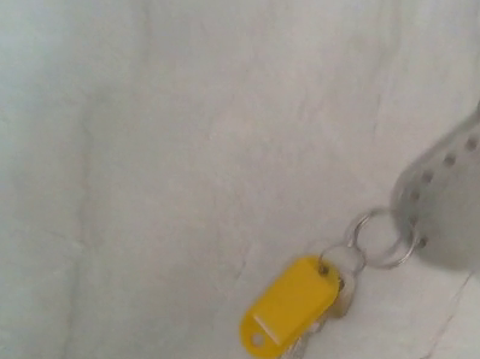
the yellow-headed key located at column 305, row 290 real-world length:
0.048 metres
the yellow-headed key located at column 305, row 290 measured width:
0.022 metres
